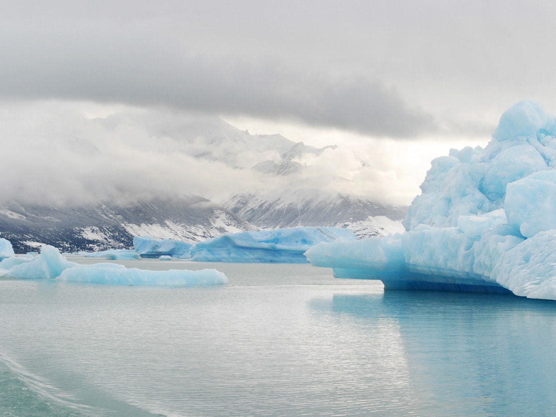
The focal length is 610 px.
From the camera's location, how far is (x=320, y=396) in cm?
719

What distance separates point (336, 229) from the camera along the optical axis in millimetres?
62285

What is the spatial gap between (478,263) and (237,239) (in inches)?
1555

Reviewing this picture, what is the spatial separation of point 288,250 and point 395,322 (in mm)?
45747

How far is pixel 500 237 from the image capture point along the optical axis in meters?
18.8

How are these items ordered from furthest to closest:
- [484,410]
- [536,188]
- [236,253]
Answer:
[236,253] > [536,188] > [484,410]

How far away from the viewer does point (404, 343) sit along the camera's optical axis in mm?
11086

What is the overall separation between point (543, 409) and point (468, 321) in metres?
7.89

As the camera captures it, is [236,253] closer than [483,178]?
No

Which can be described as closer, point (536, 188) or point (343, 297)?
point (536, 188)

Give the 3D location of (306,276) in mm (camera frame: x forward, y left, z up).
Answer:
(40902, -1899, -4557)

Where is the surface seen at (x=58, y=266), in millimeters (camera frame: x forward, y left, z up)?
(29630, 10610, -2813)

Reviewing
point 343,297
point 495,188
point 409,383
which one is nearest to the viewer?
point 409,383

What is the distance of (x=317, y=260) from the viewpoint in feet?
76.9

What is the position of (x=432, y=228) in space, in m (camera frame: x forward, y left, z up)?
(21.79, -5.50, -0.71)

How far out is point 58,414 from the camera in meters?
6.46

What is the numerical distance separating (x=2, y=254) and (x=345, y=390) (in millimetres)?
60186

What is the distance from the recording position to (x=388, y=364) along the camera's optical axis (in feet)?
29.8

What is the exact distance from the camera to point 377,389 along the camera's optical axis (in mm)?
7530

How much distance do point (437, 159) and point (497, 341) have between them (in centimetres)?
2298

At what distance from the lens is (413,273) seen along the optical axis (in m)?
23.3

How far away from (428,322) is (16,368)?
30.1 ft
